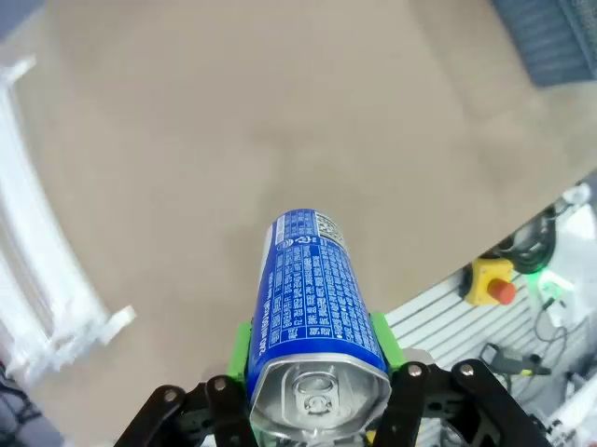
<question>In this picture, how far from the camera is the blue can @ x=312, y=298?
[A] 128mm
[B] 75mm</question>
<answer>[A] 128mm</answer>
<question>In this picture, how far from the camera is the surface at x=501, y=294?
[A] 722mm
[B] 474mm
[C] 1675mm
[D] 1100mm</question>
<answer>[B] 474mm</answer>
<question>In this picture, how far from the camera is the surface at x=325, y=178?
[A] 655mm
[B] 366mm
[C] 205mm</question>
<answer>[B] 366mm</answer>
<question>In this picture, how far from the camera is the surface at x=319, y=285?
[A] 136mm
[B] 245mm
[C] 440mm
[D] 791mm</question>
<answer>[A] 136mm</answer>
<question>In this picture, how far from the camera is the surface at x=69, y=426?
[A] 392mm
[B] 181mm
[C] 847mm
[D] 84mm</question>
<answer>[A] 392mm</answer>
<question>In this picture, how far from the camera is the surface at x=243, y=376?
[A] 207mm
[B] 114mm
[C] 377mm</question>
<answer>[B] 114mm</answer>
